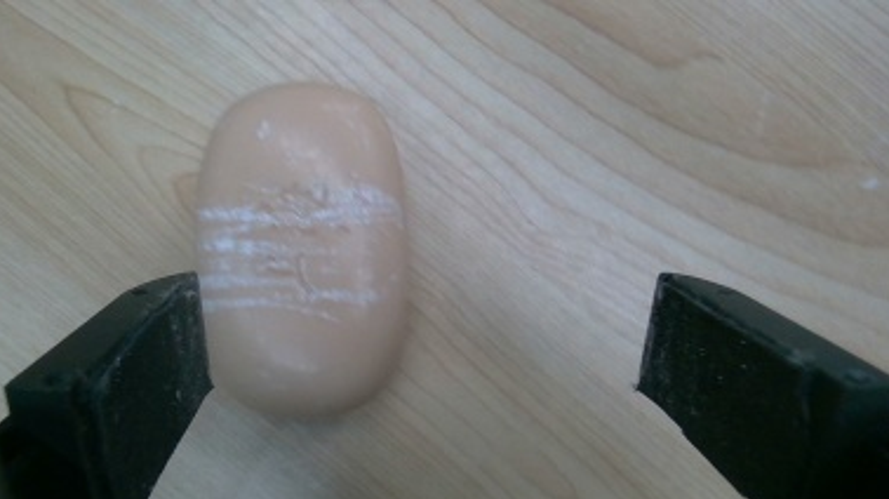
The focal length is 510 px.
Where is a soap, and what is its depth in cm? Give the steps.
Position in the image: (302, 241)
Endpoints: (295, 86), (308, 415)
Apparent size = √((308 - 295)² + (415 - 86)²) = 329 px
Actual size ≈ 8.8 cm
Distance from the camera = focal length · actual size / apparent size = 510 · 8.8 / 329 = 13.6 cm
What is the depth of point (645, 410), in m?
0.15
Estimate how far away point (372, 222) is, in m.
0.13
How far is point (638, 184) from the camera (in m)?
0.15
